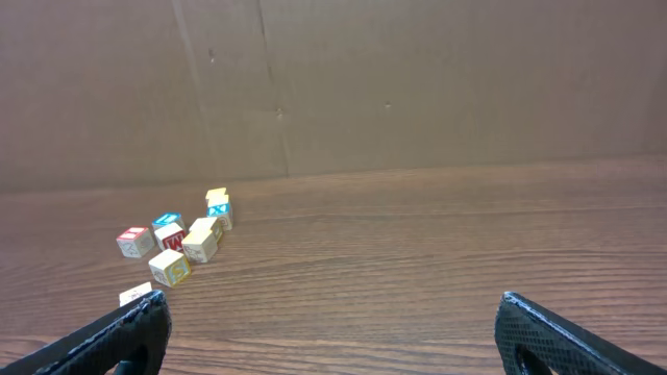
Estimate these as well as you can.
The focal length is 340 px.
Using depth, how far is point (265,139) from point (346,285)? (Unit: cm) Tell me briefly.
I get 35.8cm.

Which has the larger depth value, point (123,53) or point (346,285)? Tell me briefly.
Point (123,53) is further away.

What's nearer the camera in this picture, point (28,277) or point (265,139)? Tell me briefly.
Point (28,277) is in front.

How much distance separates the camera from point (311,121)? (Unit: cm) Tell me briefly.
Approximately 60.4cm.

If I'm looking through this camera, how far away is point (528,122)? (Unit: cm) Tell me briefly.
The camera is 55.7cm from point (528,122).

How far is point (360,240) from me, looking through this camera? (Unit: cm) Tell me briefly.
It's 43.7cm away.

